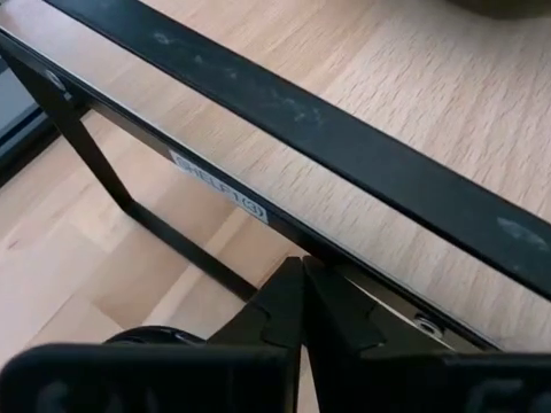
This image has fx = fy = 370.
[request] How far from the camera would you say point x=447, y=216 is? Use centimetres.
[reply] approximately 7.6cm
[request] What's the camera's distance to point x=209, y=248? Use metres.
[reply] approximately 0.241m
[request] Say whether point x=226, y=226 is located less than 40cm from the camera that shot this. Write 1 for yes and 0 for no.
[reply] 1
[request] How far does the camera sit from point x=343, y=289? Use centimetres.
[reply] approximately 8.3cm
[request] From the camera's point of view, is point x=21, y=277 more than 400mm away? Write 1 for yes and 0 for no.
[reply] 0
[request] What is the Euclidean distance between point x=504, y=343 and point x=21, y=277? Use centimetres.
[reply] approximately 25.8cm
